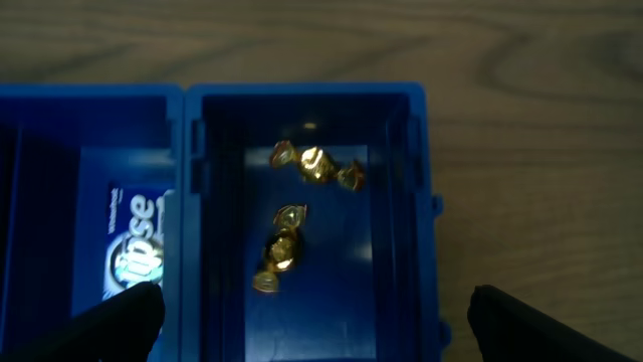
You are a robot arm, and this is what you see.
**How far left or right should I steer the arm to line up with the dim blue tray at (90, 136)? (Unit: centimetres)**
Something like 13cm left.

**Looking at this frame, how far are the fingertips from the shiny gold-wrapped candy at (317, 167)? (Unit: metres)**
0.12m in a straight line.

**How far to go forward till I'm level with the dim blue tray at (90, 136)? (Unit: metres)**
The dim blue tray at (90, 136) is 0.09m ahead.

